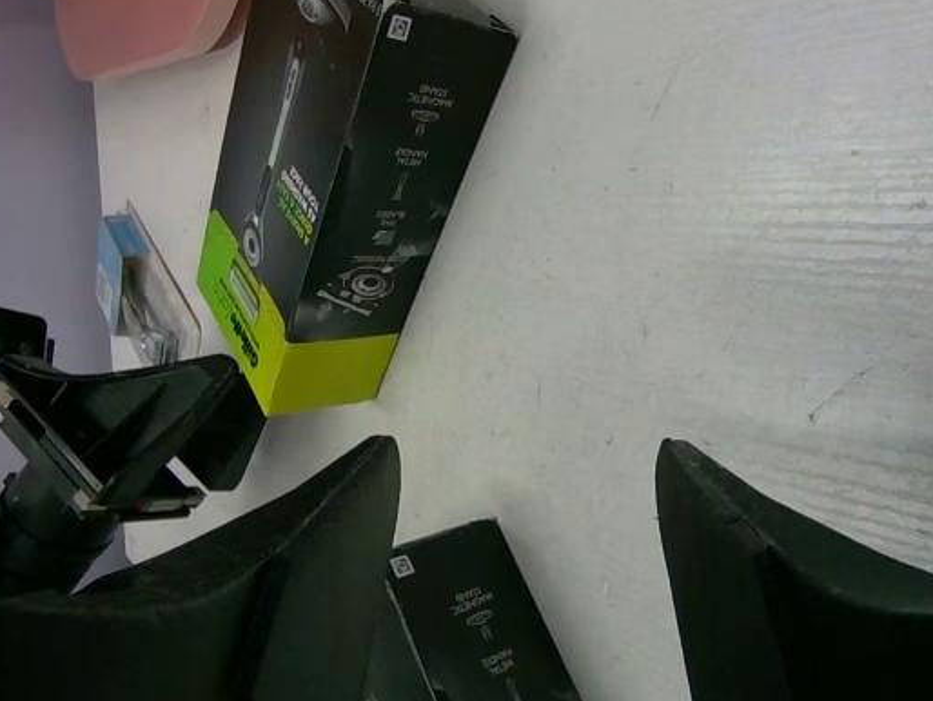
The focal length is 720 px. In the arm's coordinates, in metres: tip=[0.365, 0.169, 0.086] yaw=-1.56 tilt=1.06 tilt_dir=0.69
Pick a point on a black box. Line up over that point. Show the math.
Black box: at (373, 71)
Where the gripper would land: (730, 394)
Offset right in the image ≈ -0.100 m
Offset up in the image ≈ 0.097 m
Image right, in the arm's axes = (cos(yaw), sin(yaw)) = (cos(-1.56), sin(-1.56)) = (0.011, -1.000)
Image up, in the arm's axes = (-sin(yaw), cos(yaw)) = (1.000, 0.011)
Move = offset right × image right + offset up × image up = -0.100 × (0.011, -1.000) + 0.097 × (1.000, 0.011) = (0.096, 0.101) m
Goal = tip + move = (0.365, 0.169) + (0.096, 0.101) = (0.461, 0.270) m
Length of the move = √(0.096² + 0.101²) = 0.139 m
Lined up to begin with (within 0.02 m)? 0.139 ≥ 0.02, so no
